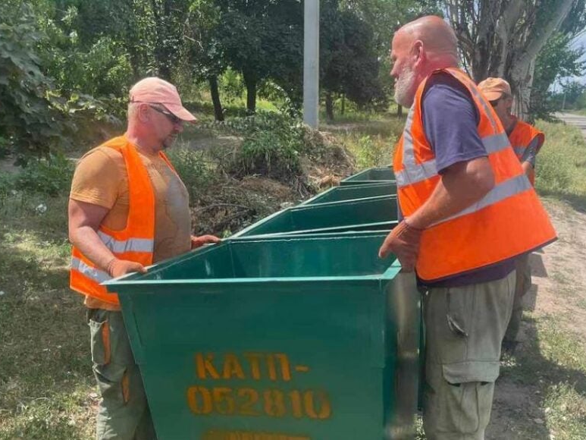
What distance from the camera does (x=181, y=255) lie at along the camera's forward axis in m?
2.55

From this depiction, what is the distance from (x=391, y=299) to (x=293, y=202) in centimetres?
551

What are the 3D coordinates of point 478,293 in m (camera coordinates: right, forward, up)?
(0.65, 2.09, -0.26)

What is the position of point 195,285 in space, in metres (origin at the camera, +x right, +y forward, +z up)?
(-0.31, 2.00, -0.21)

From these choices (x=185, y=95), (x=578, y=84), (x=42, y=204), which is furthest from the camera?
(x=578, y=84)

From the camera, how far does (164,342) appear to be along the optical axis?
2110 mm

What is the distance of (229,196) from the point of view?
7244 mm

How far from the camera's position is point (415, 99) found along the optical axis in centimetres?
207

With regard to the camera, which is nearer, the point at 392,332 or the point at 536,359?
the point at 392,332

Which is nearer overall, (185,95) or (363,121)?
(185,95)

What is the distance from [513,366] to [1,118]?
4046mm

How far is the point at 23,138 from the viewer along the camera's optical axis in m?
4.67

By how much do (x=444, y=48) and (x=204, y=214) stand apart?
5134 millimetres

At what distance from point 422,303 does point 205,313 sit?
80 cm

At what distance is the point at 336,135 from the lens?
12970 mm

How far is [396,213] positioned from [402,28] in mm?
1801

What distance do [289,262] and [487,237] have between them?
1086mm

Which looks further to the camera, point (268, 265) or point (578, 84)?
point (578, 84)

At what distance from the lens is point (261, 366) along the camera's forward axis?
2.04 metres

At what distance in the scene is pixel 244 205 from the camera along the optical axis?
23.3ft

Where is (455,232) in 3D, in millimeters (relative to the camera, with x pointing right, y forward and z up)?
(549, 2033, -42)

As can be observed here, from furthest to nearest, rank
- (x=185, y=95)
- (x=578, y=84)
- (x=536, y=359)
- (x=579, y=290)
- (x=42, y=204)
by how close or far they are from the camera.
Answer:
(x=578, y=84) > (x=185, y=95) > (x=42, y=204) > (x=579, y=290) > (x=536, y=359)

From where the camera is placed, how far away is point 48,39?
511 centimetres
